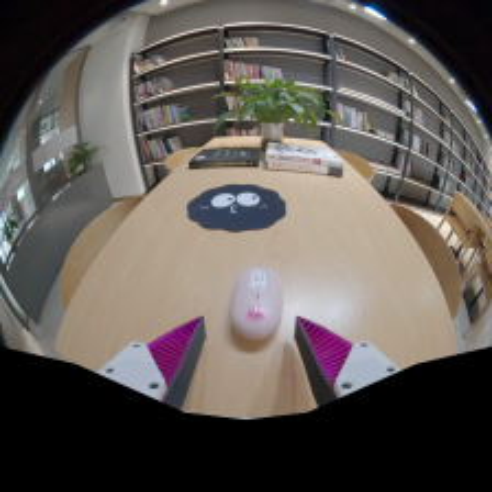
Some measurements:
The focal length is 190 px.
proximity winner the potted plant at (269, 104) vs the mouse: the mouse
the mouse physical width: 2.2 in
